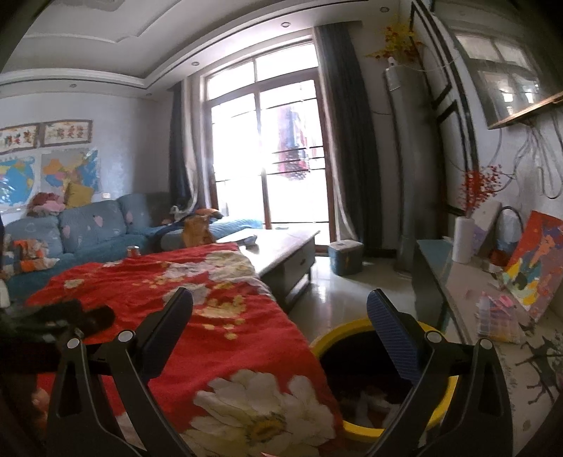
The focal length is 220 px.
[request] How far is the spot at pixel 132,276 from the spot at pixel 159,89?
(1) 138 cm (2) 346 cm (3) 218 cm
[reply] 2
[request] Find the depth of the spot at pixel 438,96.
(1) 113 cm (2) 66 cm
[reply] 1
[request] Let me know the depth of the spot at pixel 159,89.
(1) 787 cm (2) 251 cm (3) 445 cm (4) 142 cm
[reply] 2
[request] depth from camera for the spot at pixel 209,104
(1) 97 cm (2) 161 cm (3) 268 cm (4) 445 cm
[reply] 3
